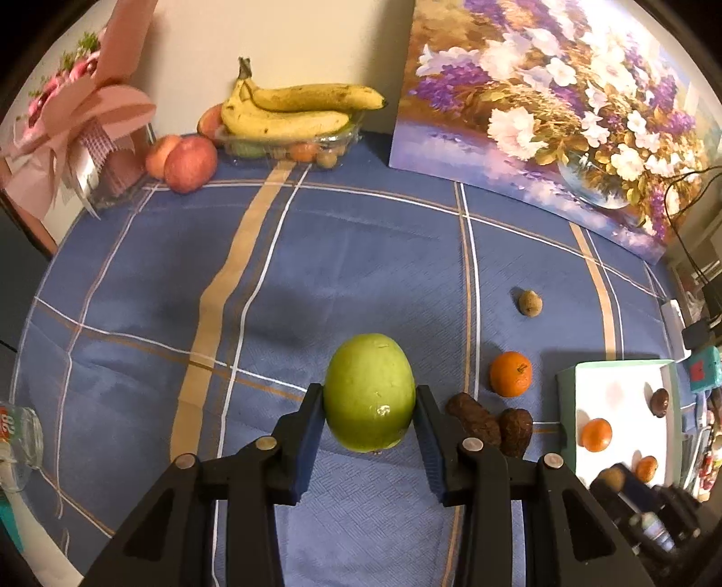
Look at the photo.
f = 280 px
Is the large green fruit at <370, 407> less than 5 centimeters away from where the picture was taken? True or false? False.
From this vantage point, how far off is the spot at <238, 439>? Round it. About 18 centimeters from the camera.
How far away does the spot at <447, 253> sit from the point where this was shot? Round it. The spot at <447, 253> sits about 26 centimeters away.
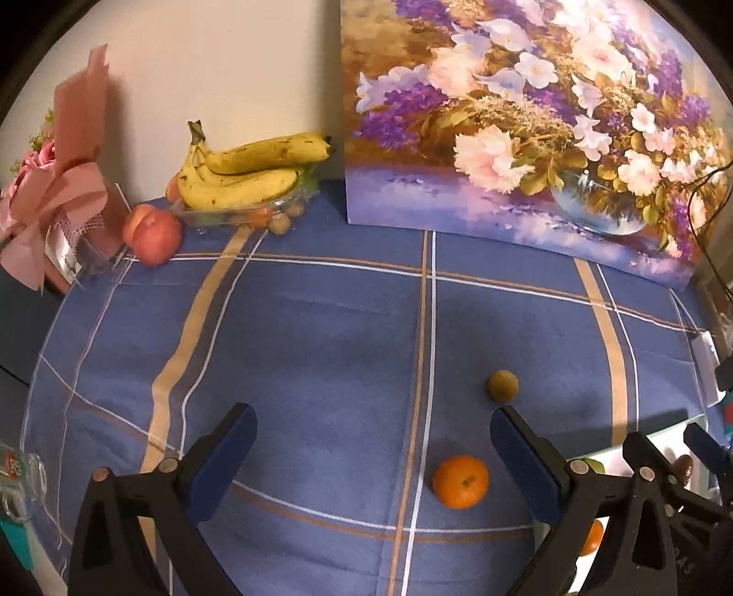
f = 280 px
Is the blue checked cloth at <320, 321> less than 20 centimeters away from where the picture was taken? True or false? False.
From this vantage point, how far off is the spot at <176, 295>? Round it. About 27 centimeters from the camera.
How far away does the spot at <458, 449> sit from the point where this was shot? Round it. The spot at <458, 449> sits about 19 centimeters away.
